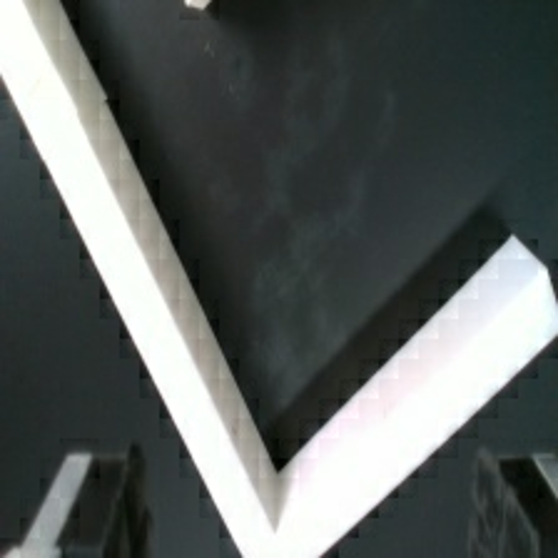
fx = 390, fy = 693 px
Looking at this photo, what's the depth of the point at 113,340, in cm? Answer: About 22.2 centimetres
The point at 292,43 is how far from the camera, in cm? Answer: About 19.1 centimetres
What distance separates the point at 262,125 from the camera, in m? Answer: About 0.197 metres
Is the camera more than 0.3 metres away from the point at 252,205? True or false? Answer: False
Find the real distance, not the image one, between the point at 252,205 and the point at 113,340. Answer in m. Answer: About 0.091 metres
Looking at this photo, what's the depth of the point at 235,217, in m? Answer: About 0.206 metres
